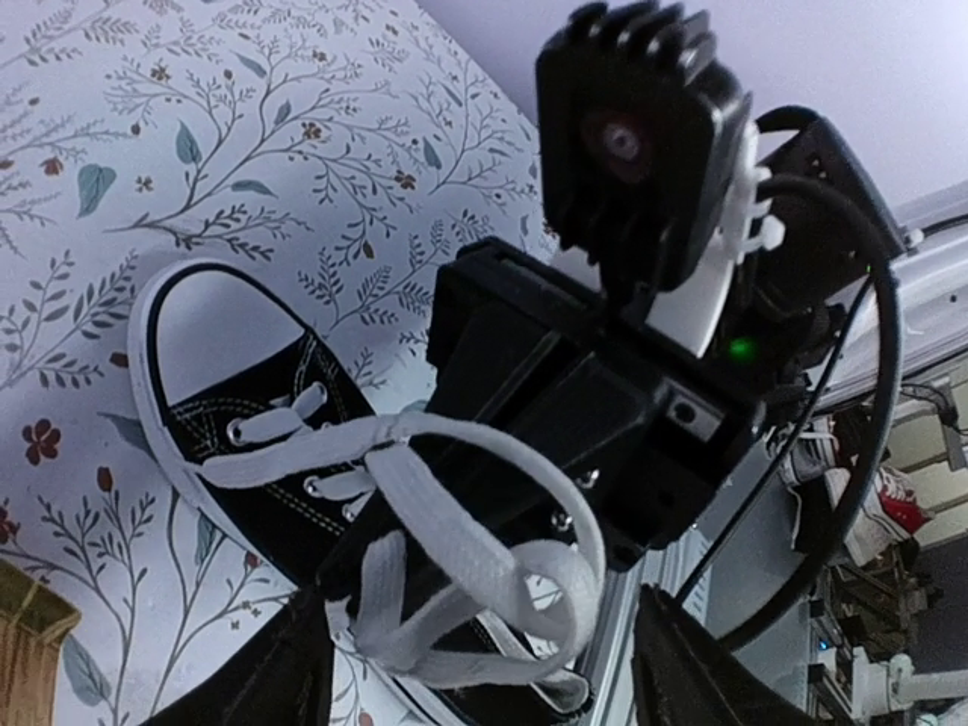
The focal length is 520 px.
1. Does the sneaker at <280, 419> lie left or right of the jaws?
left
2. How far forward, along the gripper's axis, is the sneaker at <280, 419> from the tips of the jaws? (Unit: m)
~0.087 m
